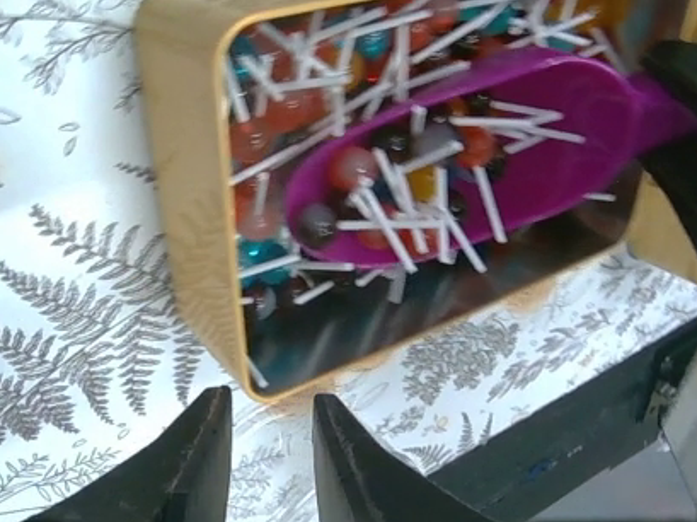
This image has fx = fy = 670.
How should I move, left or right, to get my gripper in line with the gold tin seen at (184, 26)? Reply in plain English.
Left, I think.
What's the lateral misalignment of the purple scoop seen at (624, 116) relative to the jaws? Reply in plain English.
Should be 114 millimetres to the right.
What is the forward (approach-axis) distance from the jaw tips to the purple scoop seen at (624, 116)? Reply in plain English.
Approx. 109 millimetres.
